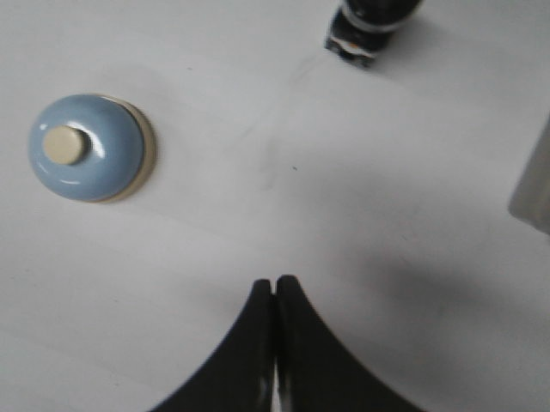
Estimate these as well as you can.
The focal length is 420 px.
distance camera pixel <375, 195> 9.9 inches from the camera.
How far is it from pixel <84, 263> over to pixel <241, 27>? They're about 6.6 inches apart.
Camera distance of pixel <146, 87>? Around 9.9 inches.
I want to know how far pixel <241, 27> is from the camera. Roughly 9.7 inches.
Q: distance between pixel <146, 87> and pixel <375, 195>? Roughly 5.9 inches.
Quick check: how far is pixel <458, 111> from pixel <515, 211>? Straight line: 2.6 inches.
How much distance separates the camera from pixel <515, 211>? The depth is 9.6 inches.
